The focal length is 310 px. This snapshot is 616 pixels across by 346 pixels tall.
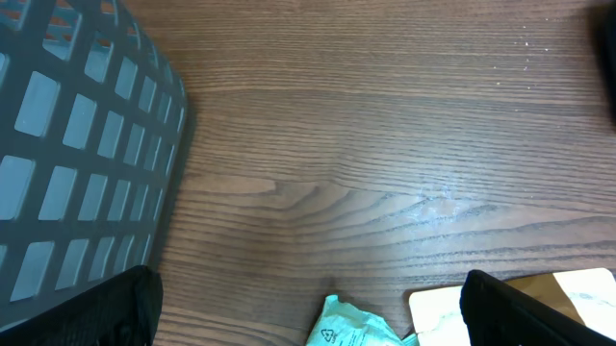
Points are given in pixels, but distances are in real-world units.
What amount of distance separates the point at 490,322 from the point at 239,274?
8.85 inches

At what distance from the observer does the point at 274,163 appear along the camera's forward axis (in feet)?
0.937

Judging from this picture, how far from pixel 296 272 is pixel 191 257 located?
0.097 metres

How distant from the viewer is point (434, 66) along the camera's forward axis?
28.3 cm

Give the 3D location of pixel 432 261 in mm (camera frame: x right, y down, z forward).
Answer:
(101, 72, 255)

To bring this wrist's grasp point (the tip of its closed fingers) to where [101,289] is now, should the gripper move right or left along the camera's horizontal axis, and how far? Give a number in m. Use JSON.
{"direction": "left", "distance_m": 0.049}

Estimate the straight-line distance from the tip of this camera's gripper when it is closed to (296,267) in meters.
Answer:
0.178

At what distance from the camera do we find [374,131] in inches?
11.00

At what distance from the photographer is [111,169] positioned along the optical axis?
0.179 meters

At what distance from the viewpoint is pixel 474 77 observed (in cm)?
27.7

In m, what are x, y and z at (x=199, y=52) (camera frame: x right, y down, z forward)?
(-0.111, -0.123, 0.316)

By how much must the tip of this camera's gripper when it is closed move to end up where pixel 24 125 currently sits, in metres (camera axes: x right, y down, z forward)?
(-0.115, -0.053, 0.031)

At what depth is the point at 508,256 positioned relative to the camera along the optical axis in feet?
0.814

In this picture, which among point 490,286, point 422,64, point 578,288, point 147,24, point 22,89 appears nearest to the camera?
point 490,286

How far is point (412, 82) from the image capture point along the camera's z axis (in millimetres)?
283

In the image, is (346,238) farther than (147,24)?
No

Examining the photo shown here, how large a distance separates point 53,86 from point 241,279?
0.195 meters

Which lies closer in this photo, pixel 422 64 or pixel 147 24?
pixel 422 64

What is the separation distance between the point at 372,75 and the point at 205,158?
17.4 cm

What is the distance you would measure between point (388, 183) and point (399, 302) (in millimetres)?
98

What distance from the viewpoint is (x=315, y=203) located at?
275 millimetres

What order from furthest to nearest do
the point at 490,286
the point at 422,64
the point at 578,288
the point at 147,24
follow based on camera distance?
the point at 147,24 → the point at 422,64 → the point at 578,288 → the point at 490,286

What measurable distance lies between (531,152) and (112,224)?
31.9 cm

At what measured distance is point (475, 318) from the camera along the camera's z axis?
8.7 centimetres

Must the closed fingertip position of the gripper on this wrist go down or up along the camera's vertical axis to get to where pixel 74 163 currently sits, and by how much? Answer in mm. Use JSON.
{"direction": "up", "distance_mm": 38}

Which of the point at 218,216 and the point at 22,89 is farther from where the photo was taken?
the point at 218,216

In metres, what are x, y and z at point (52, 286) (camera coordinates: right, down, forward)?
(-0.128, 0.057, 0.154)
